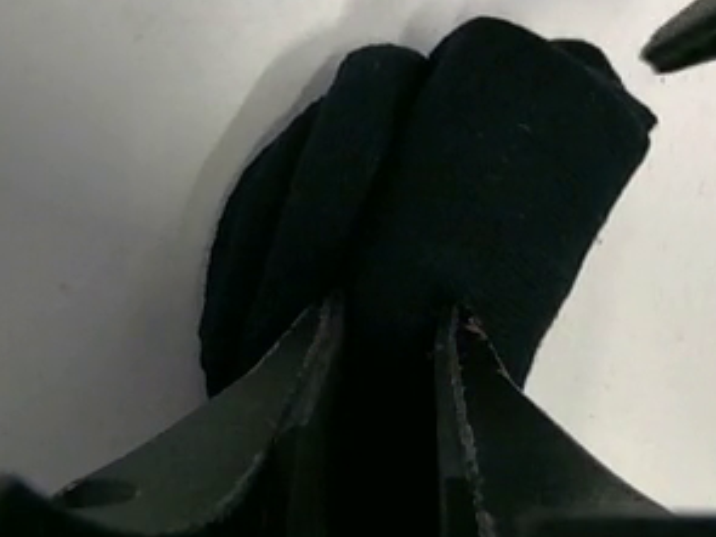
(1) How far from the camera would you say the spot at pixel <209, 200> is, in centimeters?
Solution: 15.4
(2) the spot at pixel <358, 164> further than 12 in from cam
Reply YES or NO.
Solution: NO.
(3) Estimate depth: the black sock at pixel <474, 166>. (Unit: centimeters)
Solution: 14.8
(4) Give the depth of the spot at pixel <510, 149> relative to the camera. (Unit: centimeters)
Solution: 15.0
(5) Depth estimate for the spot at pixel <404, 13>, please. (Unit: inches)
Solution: 7.2
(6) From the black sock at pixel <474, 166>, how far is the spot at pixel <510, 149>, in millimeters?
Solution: 7
